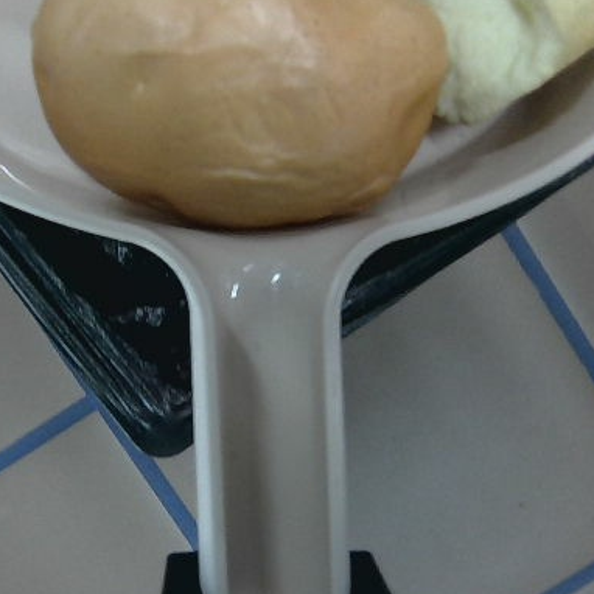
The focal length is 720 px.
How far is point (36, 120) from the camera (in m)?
0.199
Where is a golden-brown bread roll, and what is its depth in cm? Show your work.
Location: (230, 97)
Edge pixels: (41, 97), (436, 97)
Apparent size = 436 - 41 = 395 px
Physical size: about 10.2 cm
Distance from the camera = focal length * physical size / apparent size = 720 * 10.2 / 395 = 18.6 cm
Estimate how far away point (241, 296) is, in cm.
15.1
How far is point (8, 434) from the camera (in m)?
0.387
